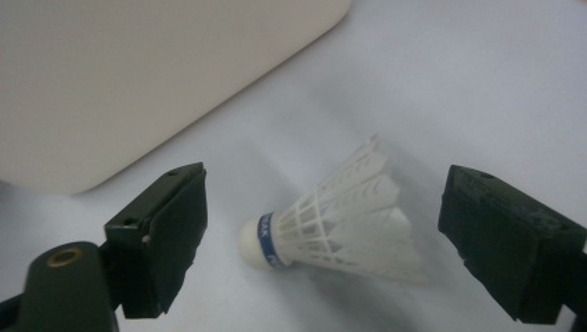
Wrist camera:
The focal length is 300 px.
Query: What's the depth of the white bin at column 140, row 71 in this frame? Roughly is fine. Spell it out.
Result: fourteen centimetres
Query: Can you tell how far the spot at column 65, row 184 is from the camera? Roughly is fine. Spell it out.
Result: sixteen centimetres
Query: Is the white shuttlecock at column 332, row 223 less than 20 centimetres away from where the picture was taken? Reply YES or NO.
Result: YES
